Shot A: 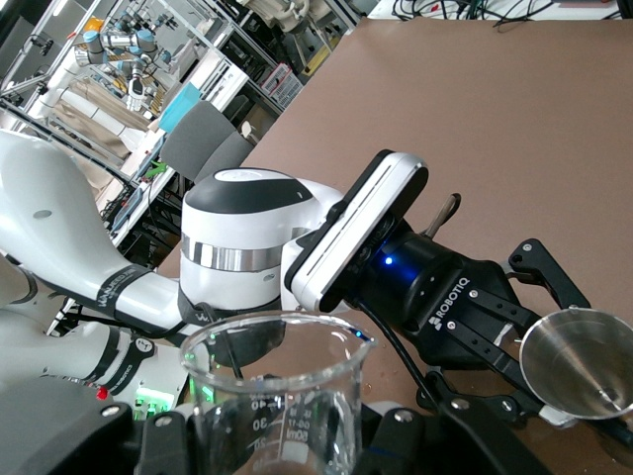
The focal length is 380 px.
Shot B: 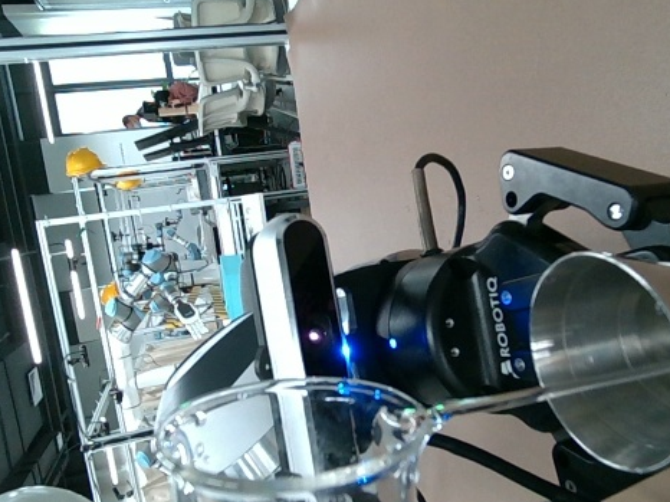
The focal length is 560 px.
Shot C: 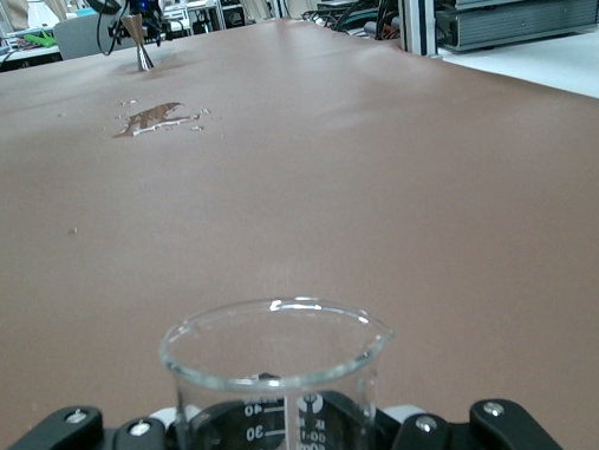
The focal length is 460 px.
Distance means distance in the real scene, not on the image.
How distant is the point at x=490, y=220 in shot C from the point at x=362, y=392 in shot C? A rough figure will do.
196 millimeters
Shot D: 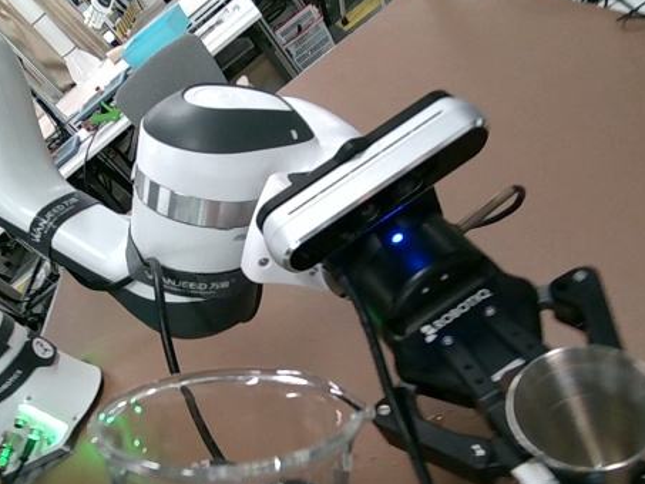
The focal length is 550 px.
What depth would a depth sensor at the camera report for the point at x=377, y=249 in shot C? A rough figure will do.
263 millimeters
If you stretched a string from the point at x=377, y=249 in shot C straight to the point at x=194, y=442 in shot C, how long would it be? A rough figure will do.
176 millimeters
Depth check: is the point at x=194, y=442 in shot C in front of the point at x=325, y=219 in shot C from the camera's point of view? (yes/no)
yes
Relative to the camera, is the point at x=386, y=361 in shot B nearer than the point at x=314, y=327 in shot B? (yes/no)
no
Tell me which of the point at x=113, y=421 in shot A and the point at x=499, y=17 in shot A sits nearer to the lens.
the point at x=113, y=421 in shot A
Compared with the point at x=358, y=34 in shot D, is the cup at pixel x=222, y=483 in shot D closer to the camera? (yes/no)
yes
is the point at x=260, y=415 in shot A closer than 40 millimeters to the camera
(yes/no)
no
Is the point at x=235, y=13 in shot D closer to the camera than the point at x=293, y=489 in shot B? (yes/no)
no
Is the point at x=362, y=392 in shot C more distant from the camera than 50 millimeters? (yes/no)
yes
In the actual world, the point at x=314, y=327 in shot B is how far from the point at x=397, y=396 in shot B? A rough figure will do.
56 millimeters
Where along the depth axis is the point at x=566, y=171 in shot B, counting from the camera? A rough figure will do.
144 millimeters
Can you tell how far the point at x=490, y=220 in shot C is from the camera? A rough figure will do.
269 millimeters
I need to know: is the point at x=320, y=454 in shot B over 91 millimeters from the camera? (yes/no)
yes
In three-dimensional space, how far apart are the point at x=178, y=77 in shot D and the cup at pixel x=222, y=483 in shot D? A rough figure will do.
2275 millimeters
